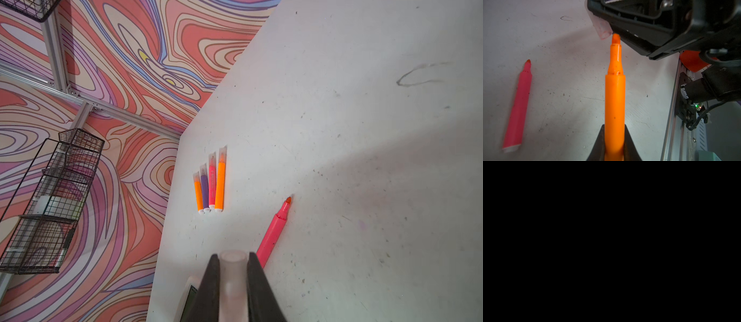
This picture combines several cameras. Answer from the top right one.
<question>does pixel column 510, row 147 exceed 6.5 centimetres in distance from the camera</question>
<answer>Yes</answer>
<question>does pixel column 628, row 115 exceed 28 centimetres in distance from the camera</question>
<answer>No</answer>
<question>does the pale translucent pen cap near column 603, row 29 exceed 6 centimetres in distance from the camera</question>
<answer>Yes</answer>
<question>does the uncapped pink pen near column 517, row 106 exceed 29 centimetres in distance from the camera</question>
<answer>No</answer>
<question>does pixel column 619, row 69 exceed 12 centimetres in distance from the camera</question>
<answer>No</answer>
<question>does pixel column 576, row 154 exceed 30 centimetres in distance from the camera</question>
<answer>No</answer>
